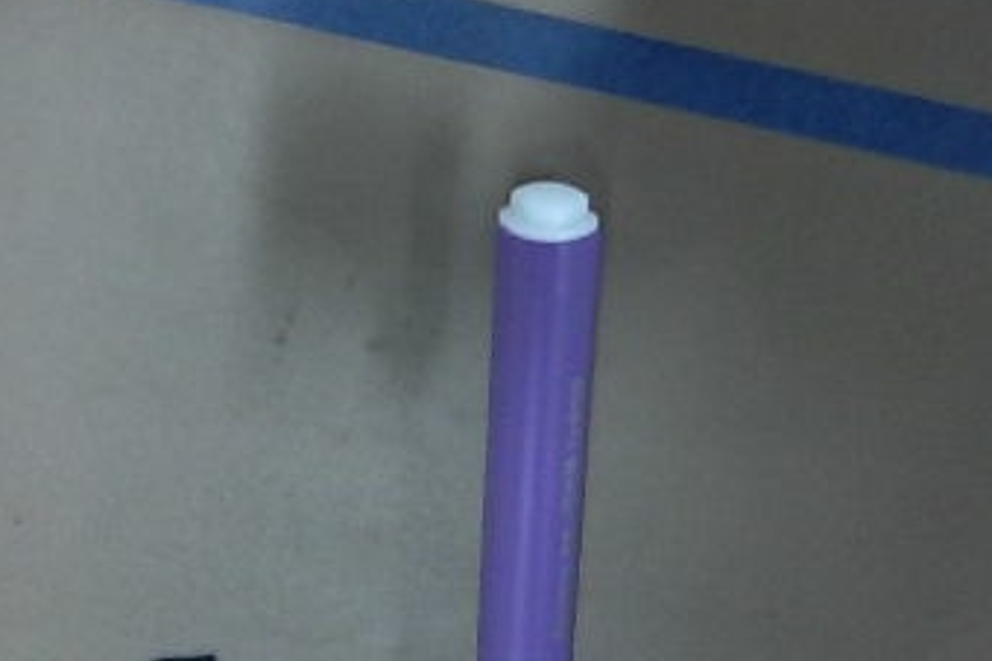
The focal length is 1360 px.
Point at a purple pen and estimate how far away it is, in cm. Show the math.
Pixel: (548, 250)
Opposite edges: (484, 536), (578, 541)
Size in pixels = sqrt((578 - 484)^2 + (541 - 536)^2) = 94 px
Actual size: about 1.5 cm
Distance from the camera = focal length * actual size / size in pixels = 1360 * 1.5 / 94 = 21.7 cm
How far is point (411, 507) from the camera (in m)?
0.23
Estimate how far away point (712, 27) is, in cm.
20.2
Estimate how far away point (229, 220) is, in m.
0.21
